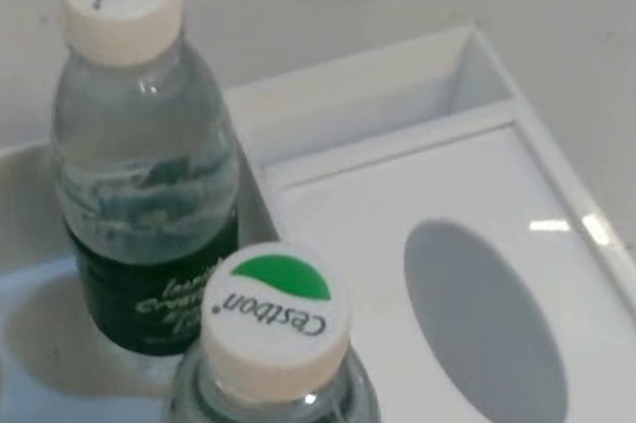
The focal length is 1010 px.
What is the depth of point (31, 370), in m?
0.423
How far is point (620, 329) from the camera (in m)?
0.331
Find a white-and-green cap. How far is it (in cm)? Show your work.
Pixel: (277, 309)
Endpoints: (276, 244), (276, 402)
Size in the image = 402 - 244 = 158 px
Actual size ~ 3.4 cm
Depth = focal length * actual size / size in the image = 1010 * 3.4 / 158 = 21.7 cm
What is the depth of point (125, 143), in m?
0.293
